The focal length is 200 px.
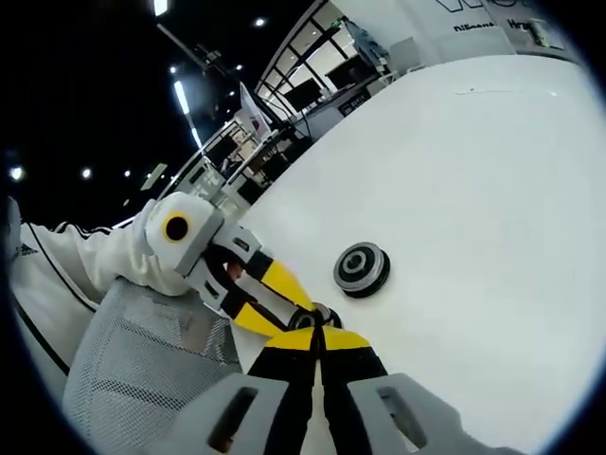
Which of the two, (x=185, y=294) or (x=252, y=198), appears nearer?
(x=185, y=294)

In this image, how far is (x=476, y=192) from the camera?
0.412 ft

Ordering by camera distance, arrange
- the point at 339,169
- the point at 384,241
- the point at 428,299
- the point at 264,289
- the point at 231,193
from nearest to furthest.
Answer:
the point at 428,299, the point at 384,241, the point at 264,289, the point at 339,169, the point at 231,193

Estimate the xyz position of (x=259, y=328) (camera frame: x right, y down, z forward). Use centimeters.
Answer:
(-4.1, 7.5, 14.1)

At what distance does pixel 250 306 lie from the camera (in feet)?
0.486

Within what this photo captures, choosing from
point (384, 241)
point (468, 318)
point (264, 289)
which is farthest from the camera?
point (264, 289)

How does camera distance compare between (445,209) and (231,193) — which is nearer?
(445,209)

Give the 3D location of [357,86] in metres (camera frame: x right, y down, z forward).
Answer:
(0.497, -1.621, 1.758)

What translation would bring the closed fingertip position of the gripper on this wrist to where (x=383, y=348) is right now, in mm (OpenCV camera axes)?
(41, 11, -20)

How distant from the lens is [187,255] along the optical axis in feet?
0.500

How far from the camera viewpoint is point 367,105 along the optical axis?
1.929 feet

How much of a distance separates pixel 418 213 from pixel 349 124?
48.3cm

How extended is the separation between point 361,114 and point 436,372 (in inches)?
26.32

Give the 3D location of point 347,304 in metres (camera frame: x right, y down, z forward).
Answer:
(0.028, 0.056, 0.148)

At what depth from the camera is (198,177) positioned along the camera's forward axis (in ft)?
15.716

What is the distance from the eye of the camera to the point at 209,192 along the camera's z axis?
15.930ft

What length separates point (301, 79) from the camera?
369.7 centimetres

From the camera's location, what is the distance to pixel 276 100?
14.895 feet

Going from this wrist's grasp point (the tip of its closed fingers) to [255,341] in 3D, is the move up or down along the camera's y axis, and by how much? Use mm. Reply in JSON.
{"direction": "down", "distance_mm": 53}

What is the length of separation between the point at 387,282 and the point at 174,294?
30.1 cm

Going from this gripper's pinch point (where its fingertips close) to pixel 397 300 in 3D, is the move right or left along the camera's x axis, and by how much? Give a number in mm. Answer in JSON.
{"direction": "right", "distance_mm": 54}

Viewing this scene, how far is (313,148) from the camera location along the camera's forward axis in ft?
1.962

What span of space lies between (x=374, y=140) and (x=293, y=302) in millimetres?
319

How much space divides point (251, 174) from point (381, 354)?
14.241ft

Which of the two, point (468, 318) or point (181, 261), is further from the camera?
point (181, 261)

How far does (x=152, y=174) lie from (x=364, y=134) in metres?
5.564

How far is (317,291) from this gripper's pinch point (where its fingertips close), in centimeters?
5.3
